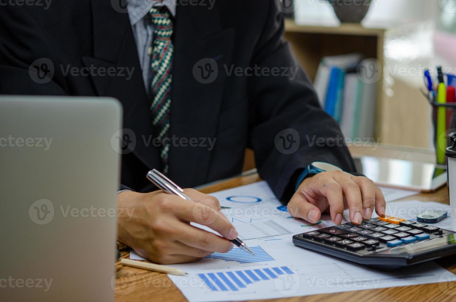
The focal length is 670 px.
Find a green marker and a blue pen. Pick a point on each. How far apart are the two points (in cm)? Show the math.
Green marker: at (441, 119), depth ≈ 92.0 cm
Blue pen: at (429, 85), depth ≈ 94.7 cm
Offset in the image plane ≈ 5.0 cm
Depth offset = 94.7 - 92.0 = 2.7 cm
Total distance = sqrt(offset in the image plane^2 + depth offset^2) = sqrt(5.0^2 + 2.7^2) = 5.7 cm
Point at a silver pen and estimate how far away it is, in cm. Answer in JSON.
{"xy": [179, 192], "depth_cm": 65.0}
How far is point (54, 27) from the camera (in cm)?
82.7
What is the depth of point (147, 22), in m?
0.90
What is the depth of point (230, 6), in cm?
95.6
